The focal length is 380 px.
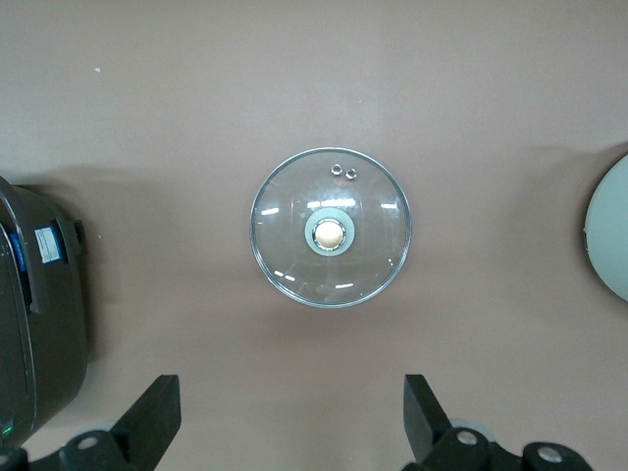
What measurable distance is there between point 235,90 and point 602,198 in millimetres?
528

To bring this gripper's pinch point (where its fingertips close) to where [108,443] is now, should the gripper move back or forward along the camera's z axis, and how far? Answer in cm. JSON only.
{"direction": "back", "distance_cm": 6.0}

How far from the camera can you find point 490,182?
0.548m

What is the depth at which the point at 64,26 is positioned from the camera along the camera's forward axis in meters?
0.537

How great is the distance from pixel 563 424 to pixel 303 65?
0.685 metres

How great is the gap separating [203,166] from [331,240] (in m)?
0.218

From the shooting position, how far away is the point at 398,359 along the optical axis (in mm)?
598

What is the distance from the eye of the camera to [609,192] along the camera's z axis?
1.647 ft

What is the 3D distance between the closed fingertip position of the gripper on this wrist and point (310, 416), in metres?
0.509

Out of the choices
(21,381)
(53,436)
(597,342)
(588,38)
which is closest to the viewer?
(21,381)

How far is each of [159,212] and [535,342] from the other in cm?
61.1

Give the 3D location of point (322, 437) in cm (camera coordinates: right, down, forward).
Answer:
(0.9, 32.6, 62.5)

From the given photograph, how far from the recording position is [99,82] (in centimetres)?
54.8

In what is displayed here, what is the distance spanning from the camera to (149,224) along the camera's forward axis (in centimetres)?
57.9

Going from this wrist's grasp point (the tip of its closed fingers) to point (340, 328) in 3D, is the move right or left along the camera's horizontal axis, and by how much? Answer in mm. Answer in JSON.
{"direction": "right", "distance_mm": 48}

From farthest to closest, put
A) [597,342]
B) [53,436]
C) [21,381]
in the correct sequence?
[53,436]
[597,342]
[21,381]

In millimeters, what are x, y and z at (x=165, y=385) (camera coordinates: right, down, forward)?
(-57, 54, 142)

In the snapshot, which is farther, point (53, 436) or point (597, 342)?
point (53, 436)

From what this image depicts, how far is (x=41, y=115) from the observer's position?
1.832 feet

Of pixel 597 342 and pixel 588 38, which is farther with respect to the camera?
pixel 597 342

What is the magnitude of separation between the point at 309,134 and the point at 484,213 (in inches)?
11.00

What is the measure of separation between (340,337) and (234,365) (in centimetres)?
17.9

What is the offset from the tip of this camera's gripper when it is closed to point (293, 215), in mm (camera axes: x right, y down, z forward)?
(-24, -99, 403)

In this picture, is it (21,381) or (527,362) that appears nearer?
(21,381)

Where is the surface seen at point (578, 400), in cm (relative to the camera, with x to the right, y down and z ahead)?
(41.3, 25.5, 59.6)

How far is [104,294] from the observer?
23.66 inches

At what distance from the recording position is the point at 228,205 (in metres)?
0.570
